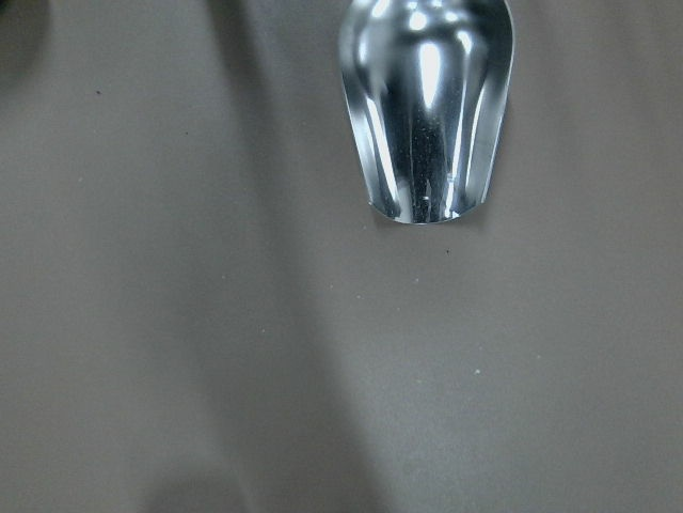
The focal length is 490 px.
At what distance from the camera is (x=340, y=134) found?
12.54 inches

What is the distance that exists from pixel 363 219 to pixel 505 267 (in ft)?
0.314

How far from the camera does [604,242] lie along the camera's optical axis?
310 millimetres

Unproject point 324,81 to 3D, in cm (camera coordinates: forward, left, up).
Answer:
(31.7, 1.1, 11.1)

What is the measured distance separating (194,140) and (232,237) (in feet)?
0.224

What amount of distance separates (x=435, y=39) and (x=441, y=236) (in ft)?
0.384

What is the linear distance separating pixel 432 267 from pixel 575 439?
0.144 metres

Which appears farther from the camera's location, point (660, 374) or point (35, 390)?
point (35, 390)

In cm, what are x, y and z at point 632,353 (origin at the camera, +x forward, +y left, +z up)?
(31.3, -18.4, -6.2)

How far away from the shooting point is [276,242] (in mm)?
324

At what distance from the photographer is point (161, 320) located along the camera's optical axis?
33.2 centimetres

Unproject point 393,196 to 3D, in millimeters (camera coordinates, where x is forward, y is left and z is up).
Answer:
(299, -31, 36)

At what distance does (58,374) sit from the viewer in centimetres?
33.9

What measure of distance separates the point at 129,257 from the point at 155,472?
14.8 centimetres

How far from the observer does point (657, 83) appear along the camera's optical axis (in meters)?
0.303

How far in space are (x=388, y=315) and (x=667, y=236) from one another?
18.1cm

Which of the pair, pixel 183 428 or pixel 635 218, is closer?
pixel 635 218

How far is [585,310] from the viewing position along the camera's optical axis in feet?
1.028

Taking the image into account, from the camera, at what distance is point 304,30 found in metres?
0.316

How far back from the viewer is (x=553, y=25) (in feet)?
1.001
